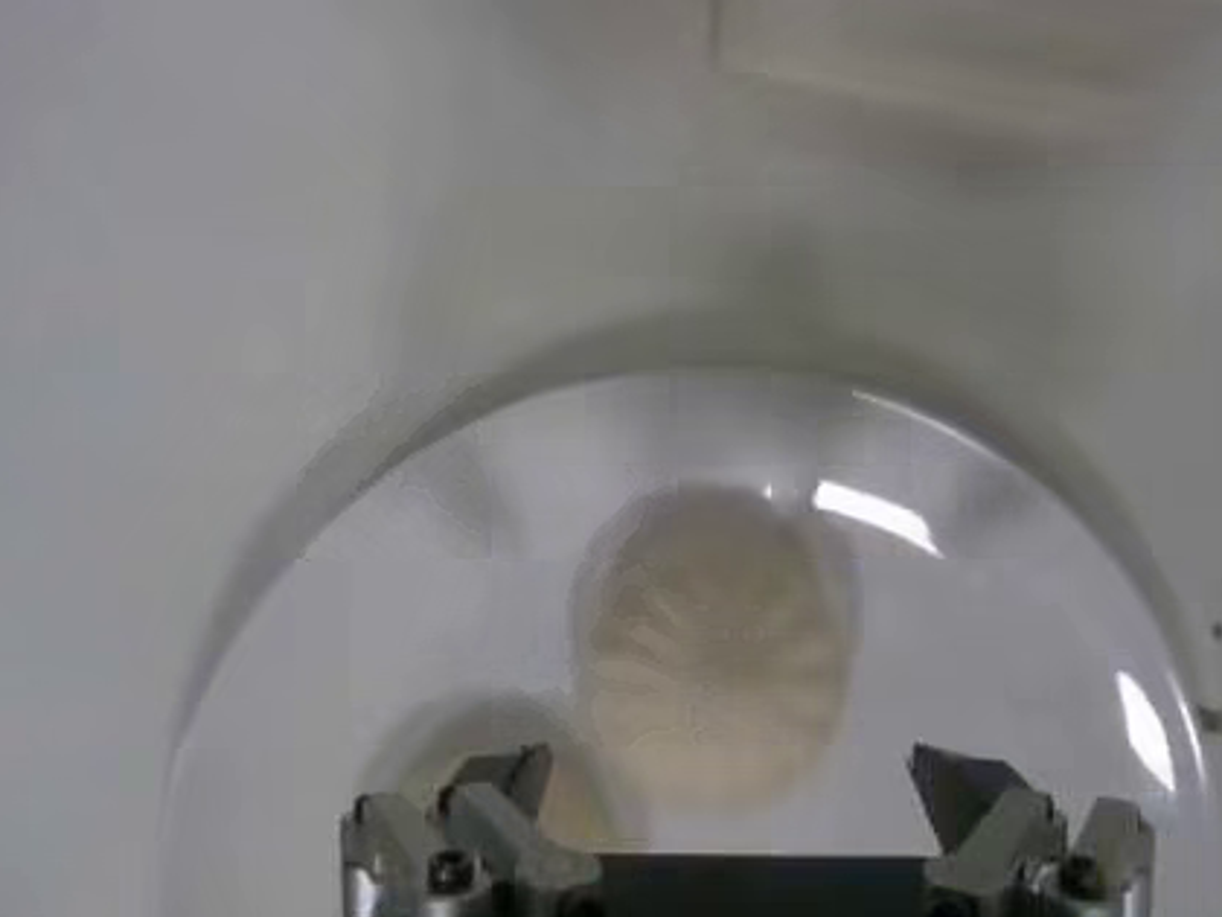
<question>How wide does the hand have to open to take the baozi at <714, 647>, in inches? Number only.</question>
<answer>3.4</answer>
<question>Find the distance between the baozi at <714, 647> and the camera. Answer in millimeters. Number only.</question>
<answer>288</answer>
